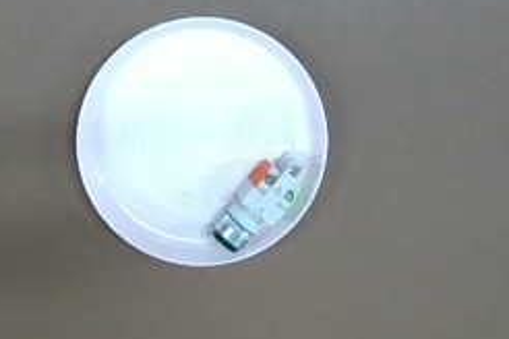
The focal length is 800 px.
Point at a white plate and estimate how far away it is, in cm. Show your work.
Position in the image: (201, 98)
Endpoints: (114, 229), (289, 54)
Apparent size = √((289 - 114)² + (229 - 54)²) = 247 px
Real size ≈ 18.4 cm
Distance from the camera = focal length · real size / apparent size = 800 · 18.4 / 247 = 59.6 cm
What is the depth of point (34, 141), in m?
0.606
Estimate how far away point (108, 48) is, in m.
0.600
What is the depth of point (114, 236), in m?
0.613
